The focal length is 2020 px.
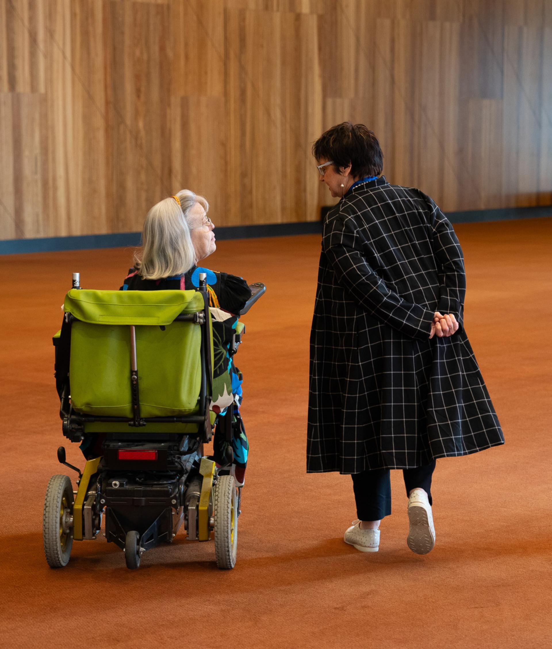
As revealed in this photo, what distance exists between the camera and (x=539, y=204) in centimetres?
3594

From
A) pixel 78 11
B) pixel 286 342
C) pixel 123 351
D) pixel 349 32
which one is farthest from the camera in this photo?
pixel 349 32

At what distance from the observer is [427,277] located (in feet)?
17.9

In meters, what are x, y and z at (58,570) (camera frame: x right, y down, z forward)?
(-0.57, 0.65, 5.34)

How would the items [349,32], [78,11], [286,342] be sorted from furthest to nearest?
[349,32] > [78,11] > [286,342]

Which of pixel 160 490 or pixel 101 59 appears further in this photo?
pixel 101 59

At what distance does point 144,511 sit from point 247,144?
22.1 m

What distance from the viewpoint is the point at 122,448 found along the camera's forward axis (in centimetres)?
511

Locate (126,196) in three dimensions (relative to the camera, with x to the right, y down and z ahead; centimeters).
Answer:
(-184, -158, 2487)

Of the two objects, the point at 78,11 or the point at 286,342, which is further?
the point at 78,11

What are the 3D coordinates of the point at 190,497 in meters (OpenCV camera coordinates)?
(-0.22, 0.45, 5.27)

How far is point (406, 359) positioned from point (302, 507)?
121 cm

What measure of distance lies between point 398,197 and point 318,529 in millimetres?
1114

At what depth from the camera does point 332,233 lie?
5391 mm

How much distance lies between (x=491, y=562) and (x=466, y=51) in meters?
27.5

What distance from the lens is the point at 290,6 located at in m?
27.5

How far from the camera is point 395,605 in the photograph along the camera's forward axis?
4840 mm

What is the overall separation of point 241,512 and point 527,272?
542 inches

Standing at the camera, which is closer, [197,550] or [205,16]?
[197,550]

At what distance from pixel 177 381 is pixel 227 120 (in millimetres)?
21763

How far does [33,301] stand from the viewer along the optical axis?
1614cm

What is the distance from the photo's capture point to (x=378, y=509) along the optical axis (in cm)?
559

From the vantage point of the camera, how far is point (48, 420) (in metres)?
8.81
